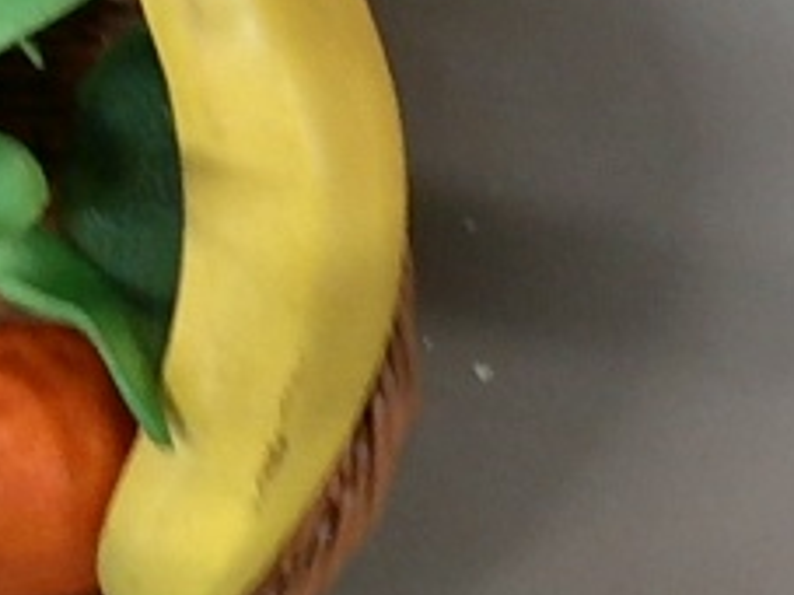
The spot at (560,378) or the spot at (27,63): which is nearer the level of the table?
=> the spot at (560,378)
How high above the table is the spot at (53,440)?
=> 0.07 m
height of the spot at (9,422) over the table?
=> 0.08 m
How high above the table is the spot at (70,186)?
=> 0.07 m
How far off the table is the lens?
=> 0.33 m
